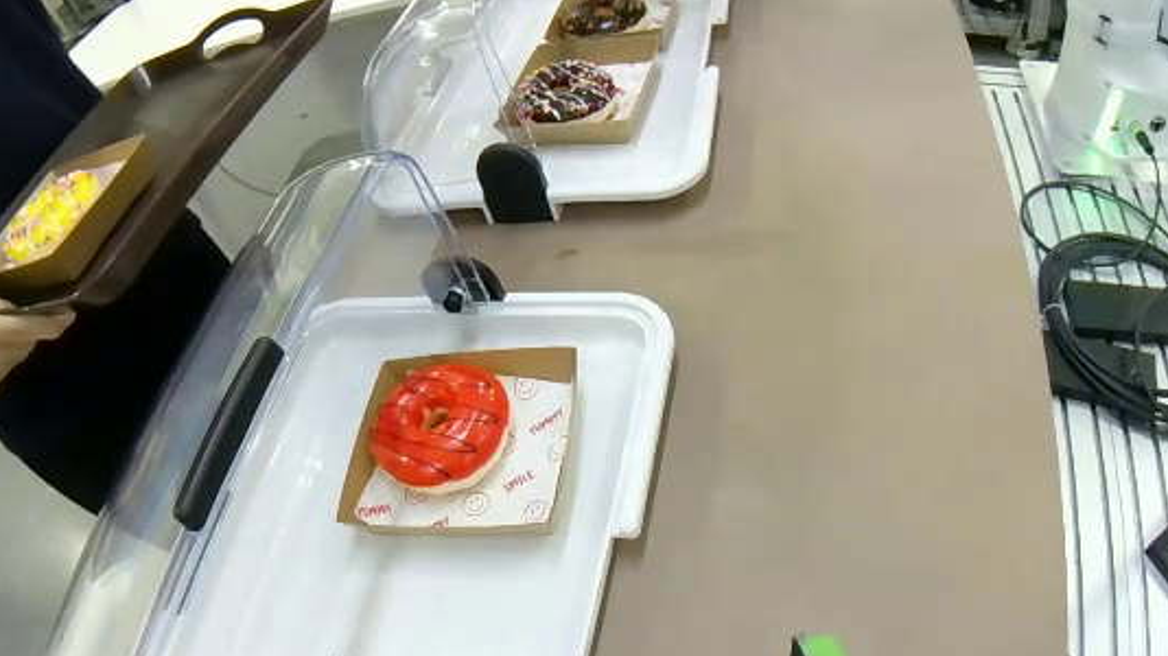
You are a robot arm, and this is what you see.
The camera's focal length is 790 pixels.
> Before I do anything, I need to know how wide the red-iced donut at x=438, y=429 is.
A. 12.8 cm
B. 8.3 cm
B. 8.3 cm
